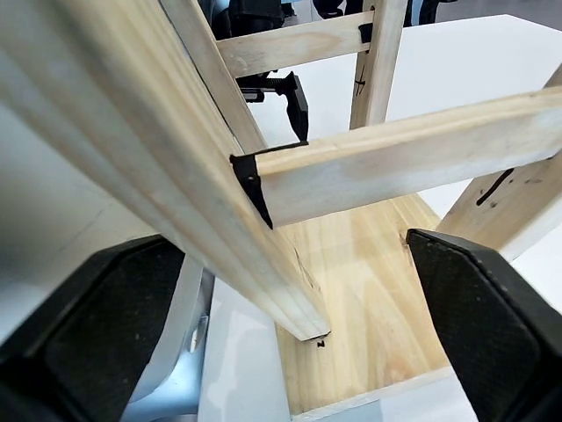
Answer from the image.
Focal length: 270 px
What is the distance between the camera and the black-tipped crossbar located at (x=395, y=162)? No need to be exact. Tell me briefly. 82 mm.
Which one is closer to the lens, pixel (x=130, y=99) or pixel (x=149, y=265), in this image? Tell me briefly. Pixel (x=130, y=99) is in front.
camera to pixel (x=151, y=337) distance pls
No need to be exact. Tell me briefly. It's 74 mm away.
distance the black-tipped crossbar located at (x=395, y=162) and pixel (x=407, y=171)
No need to be exact. Tell me briefly. They're about 7 mm apart.
Judging from the image, how far is pixel (x=348, y=161) from pixel (x=151, y=337)? No need to be exact. Tell me briefly. Best guess: 74 mm.
how far apart pixel (x=478, y=253) and pixel (x=149, y=265)
No need to be exact. Tell me briefly. Best guess: 88 mm.
In this photo, does pixel (x=348, y=161) lie less than 39 mm from the point the shot was taken from? No
